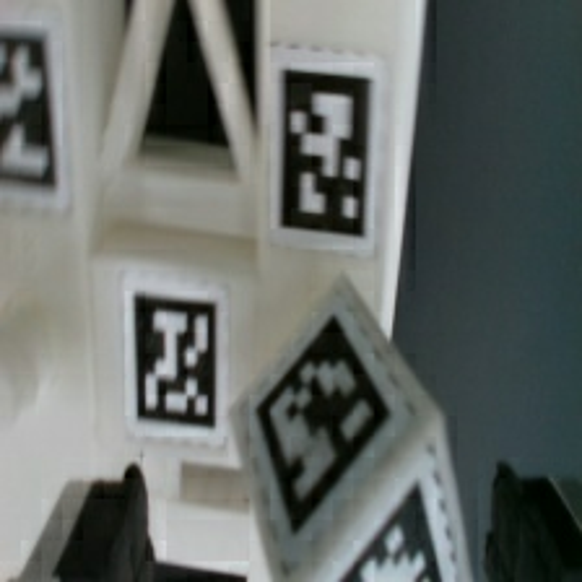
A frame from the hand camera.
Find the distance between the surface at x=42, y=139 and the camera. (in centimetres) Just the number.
9.4
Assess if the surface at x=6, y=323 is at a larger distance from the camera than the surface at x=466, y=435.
no
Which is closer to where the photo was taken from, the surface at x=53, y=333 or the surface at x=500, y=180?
surface at x=53, y=333
